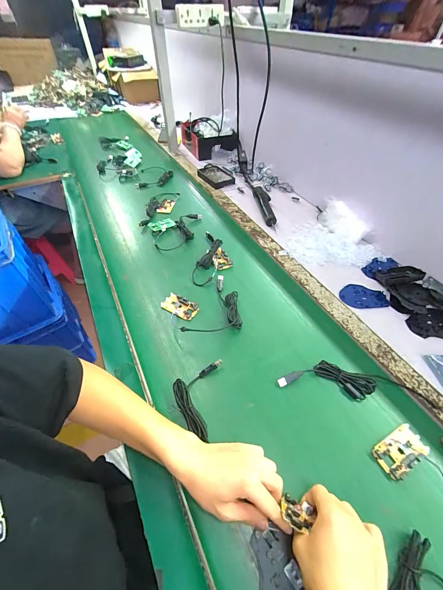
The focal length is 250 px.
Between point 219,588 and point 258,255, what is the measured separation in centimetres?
62.6

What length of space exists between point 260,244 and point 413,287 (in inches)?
15.88

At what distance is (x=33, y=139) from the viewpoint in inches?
53.70

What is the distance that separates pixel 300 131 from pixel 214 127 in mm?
397

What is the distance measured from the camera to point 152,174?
1057 mm

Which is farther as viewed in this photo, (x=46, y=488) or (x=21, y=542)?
(x=46, y=488)

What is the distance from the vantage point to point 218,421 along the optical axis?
0.417 metres

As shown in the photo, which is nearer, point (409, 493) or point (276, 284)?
point (409, 493)

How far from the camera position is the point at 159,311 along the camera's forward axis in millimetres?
563

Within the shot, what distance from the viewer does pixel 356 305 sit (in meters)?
0.583

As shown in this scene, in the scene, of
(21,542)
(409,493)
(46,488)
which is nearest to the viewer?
(21,542)

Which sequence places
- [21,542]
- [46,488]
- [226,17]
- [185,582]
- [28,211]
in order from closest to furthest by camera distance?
[21,542], [46,488], [185,582], [226,17], [28,211]

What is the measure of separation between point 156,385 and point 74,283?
60.78 inches

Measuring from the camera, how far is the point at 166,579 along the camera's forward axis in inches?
11.49

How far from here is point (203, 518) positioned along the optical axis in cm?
33.2

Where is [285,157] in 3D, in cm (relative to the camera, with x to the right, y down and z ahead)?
(29.8, -63.9, 114.4)

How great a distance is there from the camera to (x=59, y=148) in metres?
1.353

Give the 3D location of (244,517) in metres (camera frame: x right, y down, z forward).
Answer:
(0.030, 0.282, 0.313)

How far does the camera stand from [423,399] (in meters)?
0.440

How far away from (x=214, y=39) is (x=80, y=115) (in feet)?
3.998

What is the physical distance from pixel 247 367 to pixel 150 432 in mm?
207

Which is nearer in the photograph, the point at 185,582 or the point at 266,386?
the point at 185,582

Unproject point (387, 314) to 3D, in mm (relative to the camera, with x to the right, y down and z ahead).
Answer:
(382, 44, 568)
